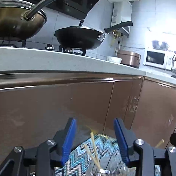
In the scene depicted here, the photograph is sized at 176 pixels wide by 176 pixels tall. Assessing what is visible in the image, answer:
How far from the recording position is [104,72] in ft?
1.389

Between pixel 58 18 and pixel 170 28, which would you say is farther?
pixel 170 28

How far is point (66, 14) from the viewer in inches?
32.27

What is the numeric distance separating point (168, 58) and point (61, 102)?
4.796ft

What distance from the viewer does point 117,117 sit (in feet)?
2.239

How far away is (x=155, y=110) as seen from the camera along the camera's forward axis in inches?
35.72

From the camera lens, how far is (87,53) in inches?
45.17

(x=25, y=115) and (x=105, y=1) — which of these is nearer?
(x=25, y=115)

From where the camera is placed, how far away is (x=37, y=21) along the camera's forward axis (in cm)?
36.9

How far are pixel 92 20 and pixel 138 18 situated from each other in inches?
34.15

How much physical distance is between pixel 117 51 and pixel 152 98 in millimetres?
905

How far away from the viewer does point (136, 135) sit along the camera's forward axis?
41.12 inches

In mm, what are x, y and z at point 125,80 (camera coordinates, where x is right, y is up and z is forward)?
(212, 40, 625)

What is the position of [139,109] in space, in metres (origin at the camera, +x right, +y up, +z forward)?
(0.504, -0.214, 1.013)

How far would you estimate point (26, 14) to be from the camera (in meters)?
0.287

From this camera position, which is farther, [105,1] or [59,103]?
[105,1]

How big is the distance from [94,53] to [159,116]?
0.946 meters
